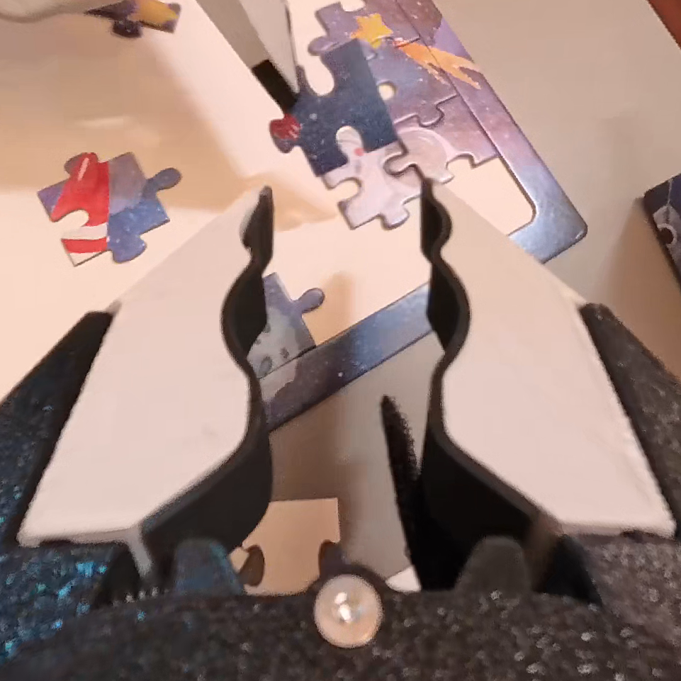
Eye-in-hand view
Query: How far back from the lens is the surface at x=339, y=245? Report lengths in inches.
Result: 7.5 in.
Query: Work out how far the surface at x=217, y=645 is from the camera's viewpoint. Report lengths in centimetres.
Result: 5.5 cm.
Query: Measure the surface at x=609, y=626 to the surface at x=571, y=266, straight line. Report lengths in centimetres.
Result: 16.5 cm.
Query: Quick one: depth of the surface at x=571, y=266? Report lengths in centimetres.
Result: 20.0 cm.
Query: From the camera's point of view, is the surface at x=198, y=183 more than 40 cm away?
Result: No.
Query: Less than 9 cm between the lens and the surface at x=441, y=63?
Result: No.
